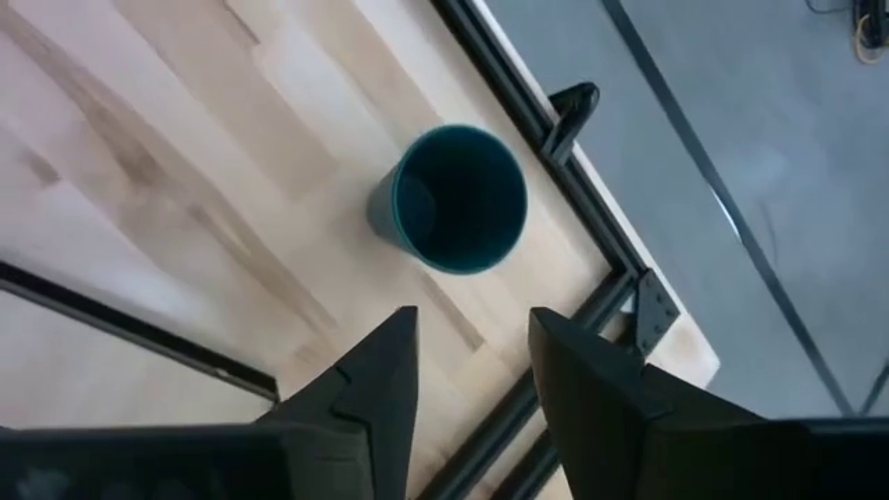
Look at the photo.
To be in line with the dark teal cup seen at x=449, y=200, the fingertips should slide 0.006 meters to the left.
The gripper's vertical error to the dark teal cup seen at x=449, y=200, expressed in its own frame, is 0.031 meters down.
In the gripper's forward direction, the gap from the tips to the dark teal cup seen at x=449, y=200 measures 0.234 meters.
